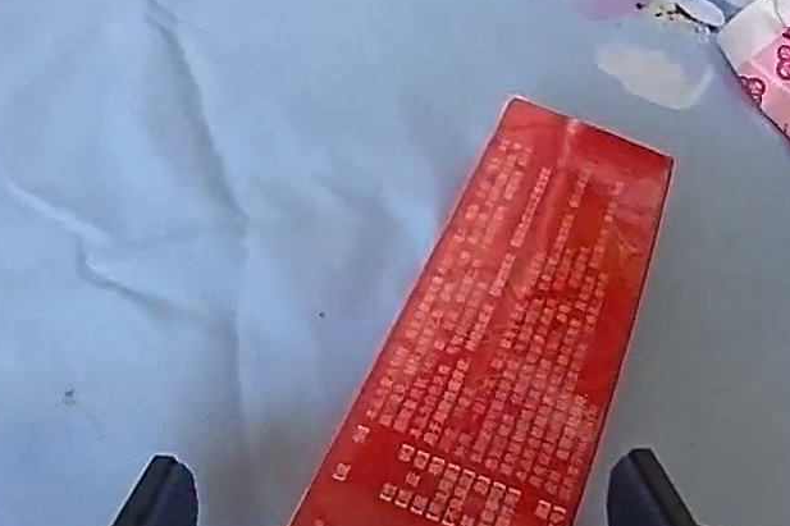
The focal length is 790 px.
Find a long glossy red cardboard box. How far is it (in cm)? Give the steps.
Pixel: (453, 437)
Edges: (361, 388), (585, 486)
Size in the image = sqrt((585 - 361)**2 + (486 - 388)**2) = 244 px
Actual size ~ 3.9 cm
Distance = focal length * actual size / size in the image = 790 * 3.9 / 244 = 12.6 cm
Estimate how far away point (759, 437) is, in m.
0.157
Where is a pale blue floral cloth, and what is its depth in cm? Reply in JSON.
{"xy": [108, 117], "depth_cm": 19.0}
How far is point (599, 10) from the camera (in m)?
0.238
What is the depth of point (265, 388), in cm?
15.3
